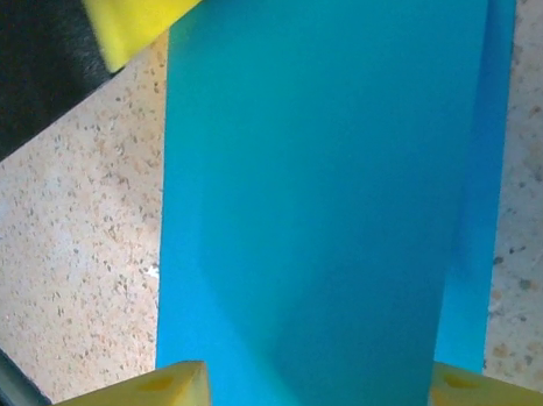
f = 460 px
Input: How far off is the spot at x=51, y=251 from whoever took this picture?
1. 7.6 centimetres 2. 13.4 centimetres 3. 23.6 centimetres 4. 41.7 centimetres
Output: 3
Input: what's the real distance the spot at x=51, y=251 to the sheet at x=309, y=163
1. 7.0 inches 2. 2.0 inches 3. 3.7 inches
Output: 1
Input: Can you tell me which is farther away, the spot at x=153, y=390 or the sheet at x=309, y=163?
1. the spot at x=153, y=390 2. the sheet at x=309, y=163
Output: 2
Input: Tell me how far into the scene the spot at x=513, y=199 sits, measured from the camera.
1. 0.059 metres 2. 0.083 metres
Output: 2
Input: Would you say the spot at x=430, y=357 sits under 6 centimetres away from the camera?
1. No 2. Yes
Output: 1
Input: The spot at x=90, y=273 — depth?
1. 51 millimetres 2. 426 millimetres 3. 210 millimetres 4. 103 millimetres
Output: 3
